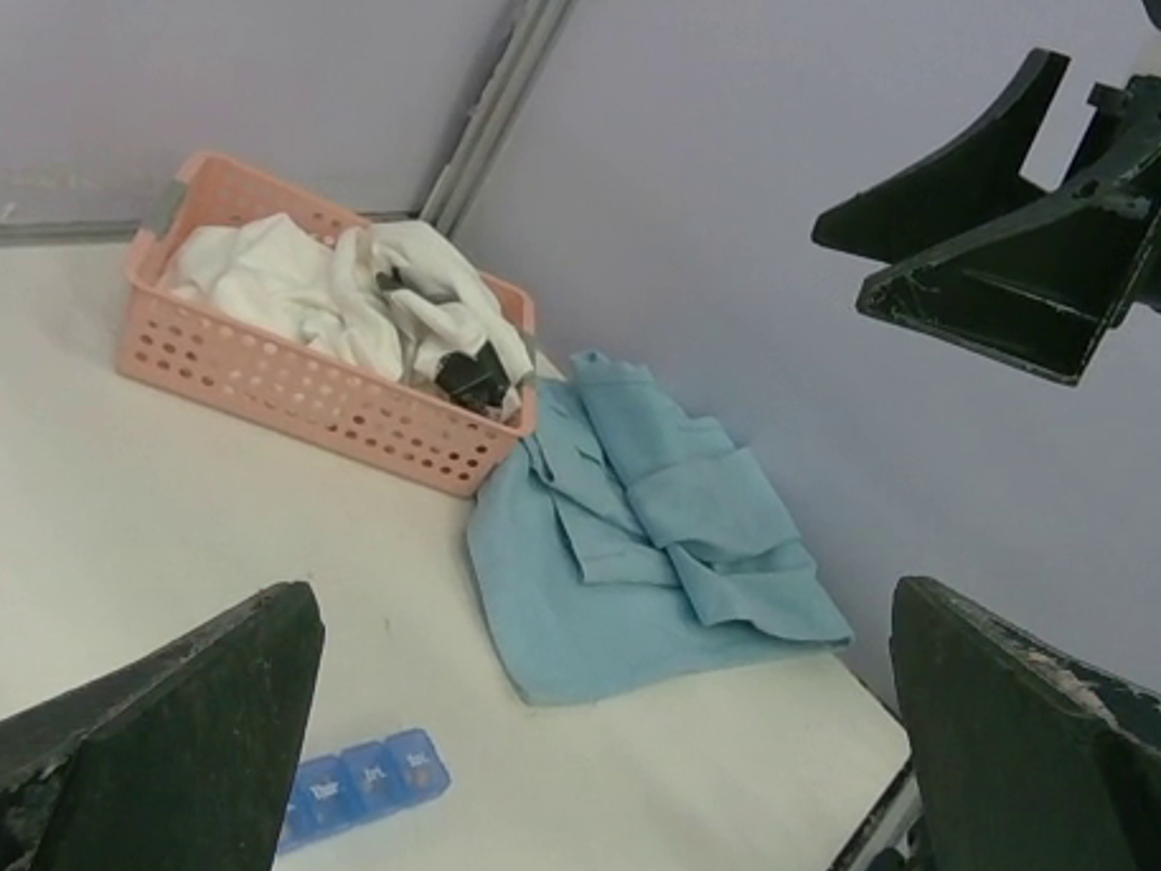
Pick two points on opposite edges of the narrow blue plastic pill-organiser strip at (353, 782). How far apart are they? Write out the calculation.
Actual size ≈ 3.8 cm
Edges: (343, 753), (367, 820)
Apparent size = sqrt((367 - 343)^2 + (820 - 753)^2) = 71 px
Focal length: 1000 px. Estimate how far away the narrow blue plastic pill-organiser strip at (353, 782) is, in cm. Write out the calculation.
Distance from the camera = focal length * actual size / apparent size = 1000 * 3.8 / 71 = 53.5 cm
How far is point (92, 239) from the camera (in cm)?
75.9
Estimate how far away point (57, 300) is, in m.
0.687
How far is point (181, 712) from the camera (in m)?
0.100
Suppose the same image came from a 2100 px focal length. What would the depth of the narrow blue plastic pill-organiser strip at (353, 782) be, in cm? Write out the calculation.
Distance from the camera = focal length * actual size / apparent size = 2100 * 3.8 / 71 = 112.4 cm
